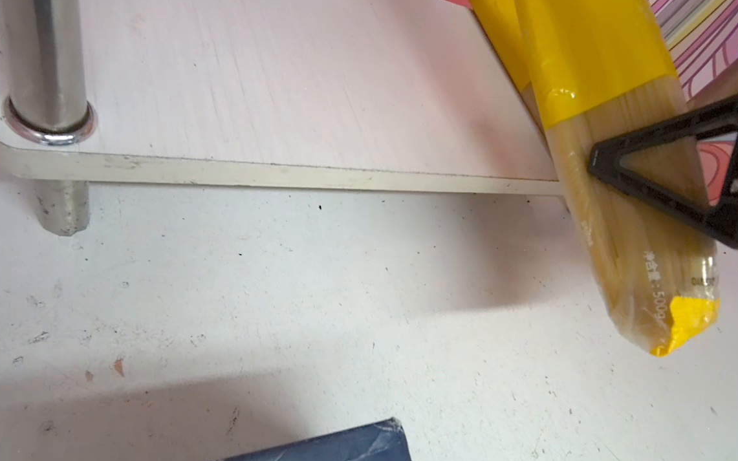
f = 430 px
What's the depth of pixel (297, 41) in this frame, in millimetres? 285 mm
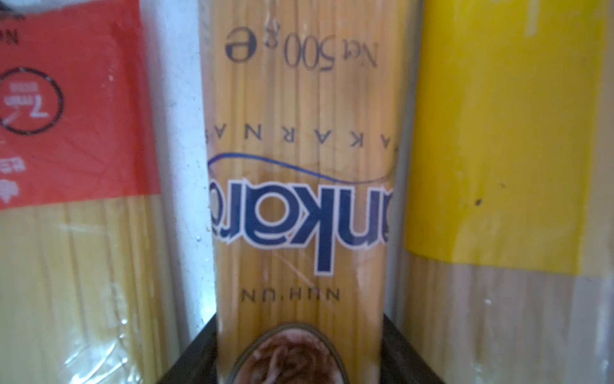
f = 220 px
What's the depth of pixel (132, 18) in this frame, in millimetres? 85 mm
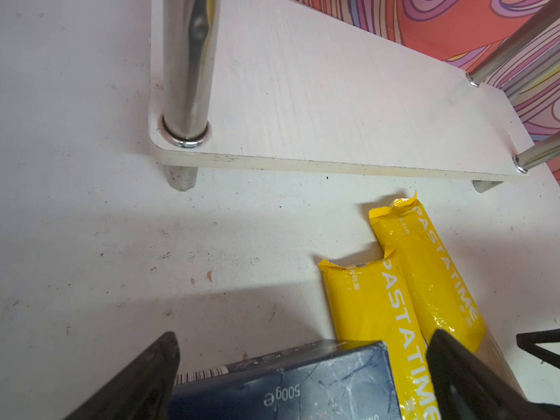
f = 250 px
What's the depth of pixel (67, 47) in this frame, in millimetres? 234 mm
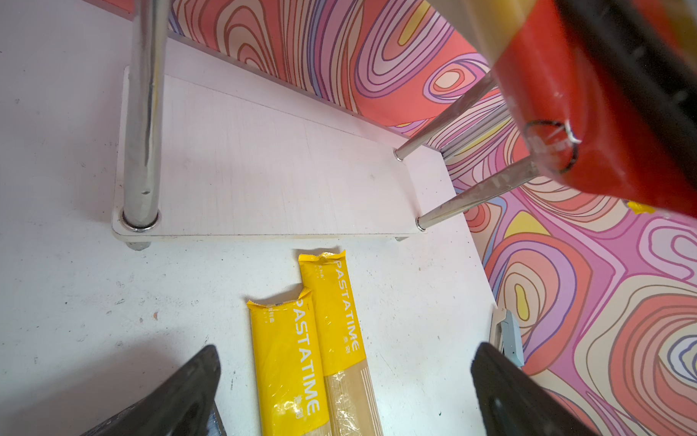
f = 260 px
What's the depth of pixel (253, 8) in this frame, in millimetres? 439 mm
